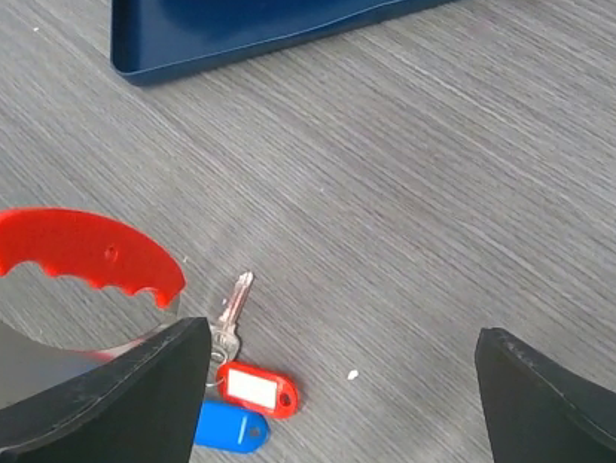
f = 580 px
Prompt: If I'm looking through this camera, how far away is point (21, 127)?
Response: Around 38.9 cm

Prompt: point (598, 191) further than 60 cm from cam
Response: No

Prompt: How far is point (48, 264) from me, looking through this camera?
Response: Around 21.5 cm

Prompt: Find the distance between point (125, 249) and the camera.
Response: Around 24.6 cm

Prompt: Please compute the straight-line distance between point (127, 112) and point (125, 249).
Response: Around 14.4 cm

